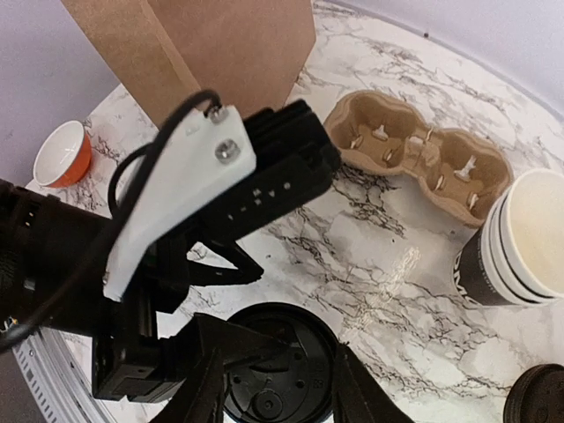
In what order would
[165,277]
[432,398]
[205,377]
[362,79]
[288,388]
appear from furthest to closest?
[362,79]
[432,398]
[288,388]
[165,277]
[205,377]

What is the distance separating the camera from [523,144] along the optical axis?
30.5 centimetres

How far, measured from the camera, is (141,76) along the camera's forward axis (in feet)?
0.822

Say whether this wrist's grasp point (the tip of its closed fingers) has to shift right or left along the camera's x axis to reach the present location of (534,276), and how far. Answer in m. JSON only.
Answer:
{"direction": "right", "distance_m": 0.149}

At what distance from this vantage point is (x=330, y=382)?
14.8cm

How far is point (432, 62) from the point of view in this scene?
15.06 inches

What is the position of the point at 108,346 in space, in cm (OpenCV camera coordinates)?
(-6.7, 5.6, 10.2)

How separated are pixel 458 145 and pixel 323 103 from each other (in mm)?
181

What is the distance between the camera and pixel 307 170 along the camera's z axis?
9.1cm

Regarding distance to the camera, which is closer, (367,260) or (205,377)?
(205,377)

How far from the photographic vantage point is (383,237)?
0.300 m

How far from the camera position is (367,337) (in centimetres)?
26.4

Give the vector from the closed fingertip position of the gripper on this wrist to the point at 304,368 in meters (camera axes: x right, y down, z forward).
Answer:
(0.016, 0.038, 0.061)

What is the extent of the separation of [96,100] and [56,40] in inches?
6.00

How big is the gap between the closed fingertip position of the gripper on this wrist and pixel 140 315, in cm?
5.0

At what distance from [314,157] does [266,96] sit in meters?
0.280

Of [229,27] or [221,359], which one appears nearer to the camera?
[221,359]

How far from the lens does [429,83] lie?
1.205 ft

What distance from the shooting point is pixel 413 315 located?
0.864ft

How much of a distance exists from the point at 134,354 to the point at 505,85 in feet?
1.740

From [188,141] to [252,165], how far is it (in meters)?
0.024

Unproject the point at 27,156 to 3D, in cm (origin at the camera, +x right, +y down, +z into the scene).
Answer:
(-47.5, -10.1, 44.5)

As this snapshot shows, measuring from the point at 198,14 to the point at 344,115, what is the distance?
0.616 feet

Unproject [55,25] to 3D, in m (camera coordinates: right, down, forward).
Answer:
(-0.386, -0.321, 0.368)

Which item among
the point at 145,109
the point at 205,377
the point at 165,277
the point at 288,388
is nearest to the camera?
the point at 205,377

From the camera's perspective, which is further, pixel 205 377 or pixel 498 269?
pixel 498 269

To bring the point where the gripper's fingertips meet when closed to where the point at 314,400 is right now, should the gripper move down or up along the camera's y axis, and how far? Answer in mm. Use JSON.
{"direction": "down", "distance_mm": 55}
